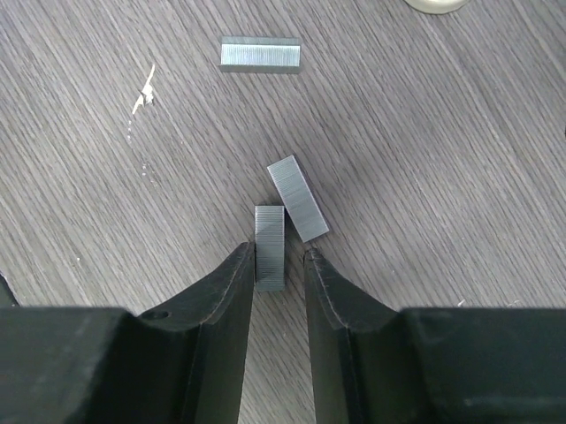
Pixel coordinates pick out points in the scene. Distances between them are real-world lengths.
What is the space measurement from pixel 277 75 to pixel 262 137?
0.028m

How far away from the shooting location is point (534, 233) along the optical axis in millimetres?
149

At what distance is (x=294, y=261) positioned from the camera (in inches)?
6.02

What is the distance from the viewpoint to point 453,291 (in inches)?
5.94

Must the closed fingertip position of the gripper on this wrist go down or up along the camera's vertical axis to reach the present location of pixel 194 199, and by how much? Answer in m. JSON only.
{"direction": "up", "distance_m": 0.024}

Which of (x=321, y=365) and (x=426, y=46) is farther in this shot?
(x=426, y=46)

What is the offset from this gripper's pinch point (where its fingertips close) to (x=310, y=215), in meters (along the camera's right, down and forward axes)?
(0.014, -0.016, 0.000)

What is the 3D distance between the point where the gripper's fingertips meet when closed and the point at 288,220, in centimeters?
1.5

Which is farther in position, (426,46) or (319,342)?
(426,46)

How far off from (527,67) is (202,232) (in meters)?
0.158

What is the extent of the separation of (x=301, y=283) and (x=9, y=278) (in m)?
0.134

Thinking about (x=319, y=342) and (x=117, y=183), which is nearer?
(x=319, y=342)

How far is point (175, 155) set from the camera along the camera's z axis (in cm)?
15.4

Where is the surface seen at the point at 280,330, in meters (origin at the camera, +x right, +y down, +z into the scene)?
(-0.002, 0.053, 0.154)

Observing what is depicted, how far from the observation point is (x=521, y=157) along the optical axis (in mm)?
149

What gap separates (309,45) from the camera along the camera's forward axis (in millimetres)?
151

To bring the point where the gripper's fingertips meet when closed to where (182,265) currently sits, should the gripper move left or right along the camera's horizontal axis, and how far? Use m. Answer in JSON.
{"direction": "left", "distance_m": 0.043}

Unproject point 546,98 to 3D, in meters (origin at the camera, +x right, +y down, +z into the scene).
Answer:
(0.113, -0.049, 0.148)

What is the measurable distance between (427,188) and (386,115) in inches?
1.44

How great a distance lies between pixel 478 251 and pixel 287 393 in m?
0.105

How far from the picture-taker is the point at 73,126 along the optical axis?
155 mm

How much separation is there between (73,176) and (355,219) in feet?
0.420

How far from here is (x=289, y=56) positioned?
0.149 metres

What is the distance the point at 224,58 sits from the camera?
0.488 feet

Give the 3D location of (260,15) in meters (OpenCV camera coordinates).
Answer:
(-0.011, -0.086, 0.151)
